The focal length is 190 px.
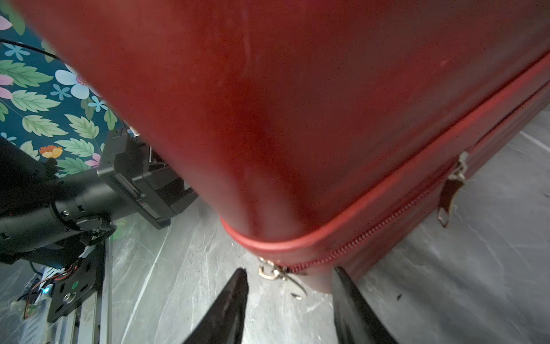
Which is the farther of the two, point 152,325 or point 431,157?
point 152,325

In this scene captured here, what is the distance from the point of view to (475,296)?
0.15 metres

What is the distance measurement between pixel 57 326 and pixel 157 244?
0.15m

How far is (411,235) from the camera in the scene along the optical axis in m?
0.19

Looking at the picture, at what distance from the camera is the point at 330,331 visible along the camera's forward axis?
6.68 inches

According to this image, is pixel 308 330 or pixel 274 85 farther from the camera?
pixel 308 330

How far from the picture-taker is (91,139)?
0.54m

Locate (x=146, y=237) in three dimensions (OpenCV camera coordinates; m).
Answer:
(-0.237, 0.113, 0.324)

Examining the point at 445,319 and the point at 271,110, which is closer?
the point at 271,110

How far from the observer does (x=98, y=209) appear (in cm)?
18.3

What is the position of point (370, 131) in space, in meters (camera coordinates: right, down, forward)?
(0.027, -0.010, 0.062)

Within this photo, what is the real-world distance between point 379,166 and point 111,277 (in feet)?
1.35

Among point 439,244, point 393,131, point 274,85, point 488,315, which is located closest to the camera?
point 274,85

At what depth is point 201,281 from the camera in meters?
0.24

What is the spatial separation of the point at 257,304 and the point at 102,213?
0.18 meters

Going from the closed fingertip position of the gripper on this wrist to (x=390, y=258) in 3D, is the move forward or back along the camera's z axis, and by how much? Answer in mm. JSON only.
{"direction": "forward", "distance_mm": 94}

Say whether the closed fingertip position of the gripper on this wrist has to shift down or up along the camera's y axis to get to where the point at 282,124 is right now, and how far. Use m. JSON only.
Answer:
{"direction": "up", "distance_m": 0.061}

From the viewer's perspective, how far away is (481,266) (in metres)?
0.16

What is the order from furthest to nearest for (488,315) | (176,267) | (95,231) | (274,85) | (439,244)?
(176,267) > (95,231) > (439,244) > (488,315) > (274,85)

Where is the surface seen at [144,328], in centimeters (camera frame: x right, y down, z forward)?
(-17.1, 18.2, 22.9)

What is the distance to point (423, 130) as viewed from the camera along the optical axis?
7.4cm

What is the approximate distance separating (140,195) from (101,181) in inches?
1.39

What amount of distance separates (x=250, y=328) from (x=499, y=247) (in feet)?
0.78

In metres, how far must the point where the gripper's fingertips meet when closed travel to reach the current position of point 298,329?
0.12

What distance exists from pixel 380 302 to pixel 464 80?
17.6cm

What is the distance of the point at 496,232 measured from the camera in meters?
0.17

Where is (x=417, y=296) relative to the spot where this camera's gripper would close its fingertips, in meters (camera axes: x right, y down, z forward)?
(0.113, 0.054, 0.070)
